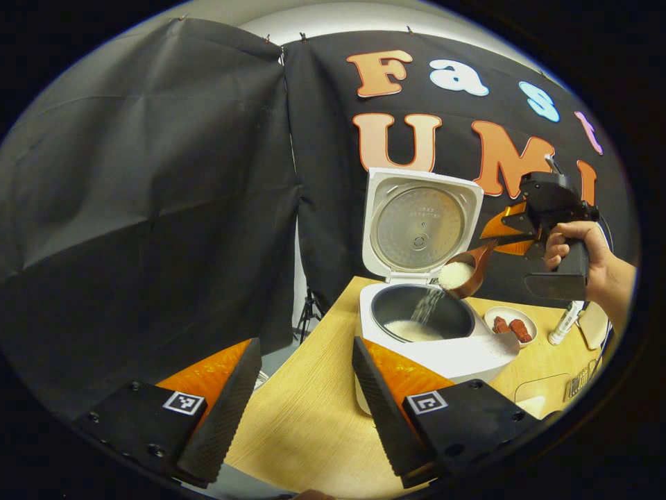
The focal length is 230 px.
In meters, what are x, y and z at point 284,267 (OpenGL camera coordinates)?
(-0.217, -0.087, -0.982)

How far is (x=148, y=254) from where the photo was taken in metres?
0.377

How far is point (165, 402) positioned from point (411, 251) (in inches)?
18.33

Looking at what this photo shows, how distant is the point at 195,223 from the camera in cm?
50.1

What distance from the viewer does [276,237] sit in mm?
867

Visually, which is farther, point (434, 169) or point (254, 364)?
point (434, 169)

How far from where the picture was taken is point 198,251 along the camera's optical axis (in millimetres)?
527

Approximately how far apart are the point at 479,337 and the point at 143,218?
69.1 centimetres

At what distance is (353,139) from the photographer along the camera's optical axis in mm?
792

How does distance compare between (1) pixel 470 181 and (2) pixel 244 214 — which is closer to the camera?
(1) pixel 470 181

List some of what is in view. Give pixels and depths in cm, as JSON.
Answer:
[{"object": "worktop", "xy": [304, 416], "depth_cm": 27.1}, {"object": "rice cooker", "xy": [449, 346], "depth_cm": 25.4}]

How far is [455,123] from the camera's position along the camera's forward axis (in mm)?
562

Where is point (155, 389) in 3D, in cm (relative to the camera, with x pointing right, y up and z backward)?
(-7.2, -6.7, -5.2)

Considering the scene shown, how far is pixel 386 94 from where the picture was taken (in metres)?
0.636

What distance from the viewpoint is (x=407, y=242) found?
0.437 metres

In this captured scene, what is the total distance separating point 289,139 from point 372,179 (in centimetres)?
65.8

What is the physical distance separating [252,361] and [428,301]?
0.427 m

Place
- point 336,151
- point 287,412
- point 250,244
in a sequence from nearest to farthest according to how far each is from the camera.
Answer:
point 287,412, point 250,244, point 336,151
